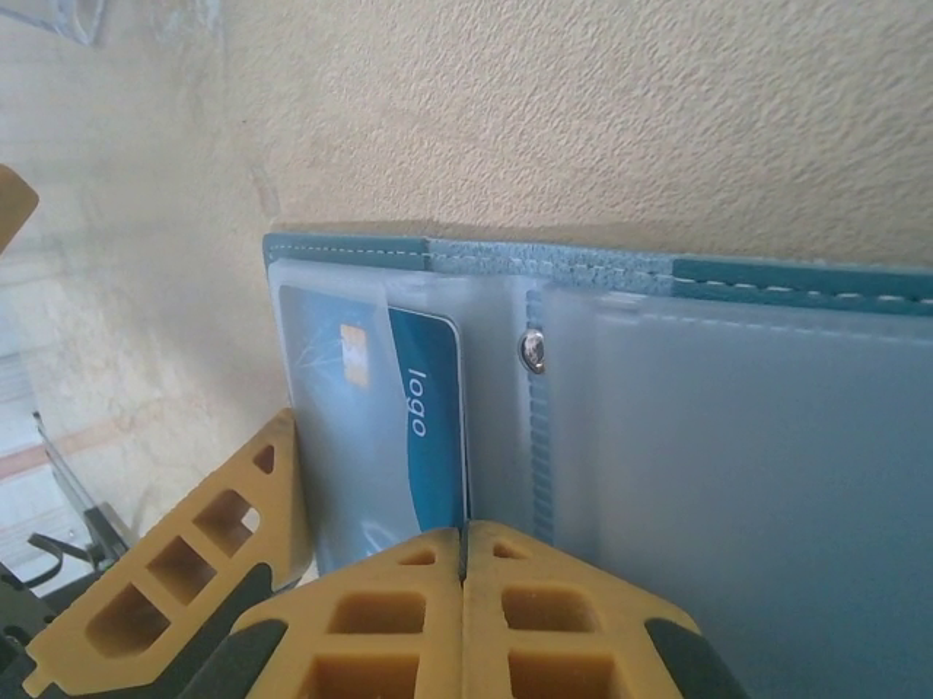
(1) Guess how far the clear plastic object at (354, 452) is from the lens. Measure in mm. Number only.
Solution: 119
